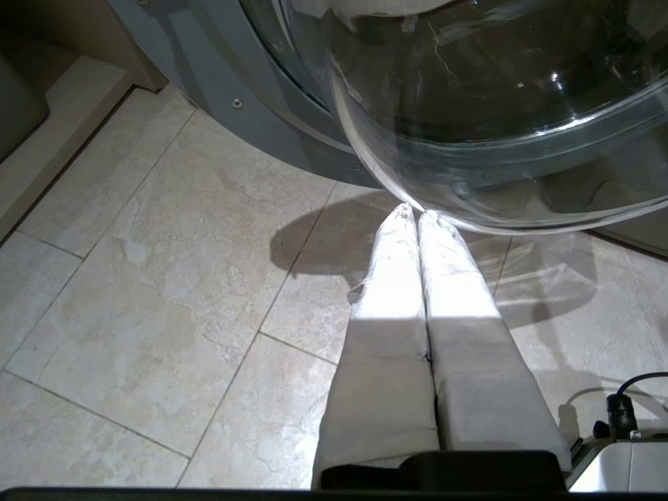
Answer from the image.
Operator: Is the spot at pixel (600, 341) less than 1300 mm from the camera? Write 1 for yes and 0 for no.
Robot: 1
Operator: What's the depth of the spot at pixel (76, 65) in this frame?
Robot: About 1049 mm.
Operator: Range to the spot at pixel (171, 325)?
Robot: I'd estimate 827 mm.
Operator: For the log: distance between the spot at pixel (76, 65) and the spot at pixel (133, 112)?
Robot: My estimate is 160 mm.
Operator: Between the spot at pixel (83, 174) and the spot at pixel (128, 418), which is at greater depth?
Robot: My answer is the spot at pixel (83, 174).
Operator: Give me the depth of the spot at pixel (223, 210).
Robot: Its depth is about 915 mm.
